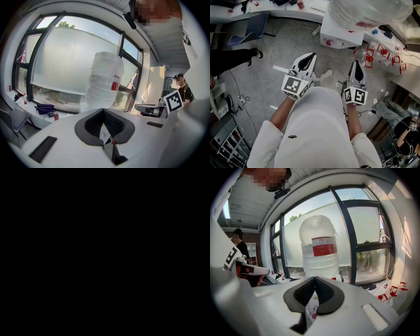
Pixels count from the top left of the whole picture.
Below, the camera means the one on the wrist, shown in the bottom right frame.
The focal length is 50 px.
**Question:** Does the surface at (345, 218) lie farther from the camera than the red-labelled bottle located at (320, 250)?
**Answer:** Yep

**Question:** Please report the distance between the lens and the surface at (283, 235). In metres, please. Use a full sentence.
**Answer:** The distance between the lens and the surface at (283, 235) is 1.347 m.

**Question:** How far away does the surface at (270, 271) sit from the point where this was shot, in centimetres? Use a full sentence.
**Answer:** In camera coordinates, the surface at (270, 271) has a depth of 153.7 cm.

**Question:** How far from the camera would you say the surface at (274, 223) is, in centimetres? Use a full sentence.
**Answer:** The surface at (274, 223) lies at roughly 162.7 cm from the camera.

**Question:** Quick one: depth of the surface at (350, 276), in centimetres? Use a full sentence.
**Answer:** The distance between the lens and the surface at (350, 276) is 68.4 cm.

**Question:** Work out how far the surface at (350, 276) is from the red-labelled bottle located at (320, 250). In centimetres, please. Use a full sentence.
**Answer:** A string stretched from the surface at (350, 276) to the red-labelled bottle located at (320, 250) would measure 82.9 cm.

